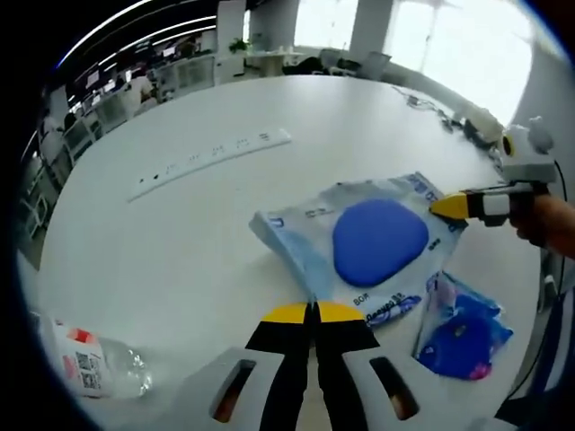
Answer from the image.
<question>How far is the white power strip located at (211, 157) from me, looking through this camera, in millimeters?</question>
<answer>Around 263 mm.</answer>
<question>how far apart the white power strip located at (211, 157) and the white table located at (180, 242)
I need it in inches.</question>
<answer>Around 6.1 in.</answer>
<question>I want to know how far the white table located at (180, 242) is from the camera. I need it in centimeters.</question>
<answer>Around 17.4 cm.</answer>
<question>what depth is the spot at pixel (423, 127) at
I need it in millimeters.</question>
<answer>Around 466 mm.</answer>
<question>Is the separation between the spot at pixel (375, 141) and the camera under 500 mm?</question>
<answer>Yes.</answer>
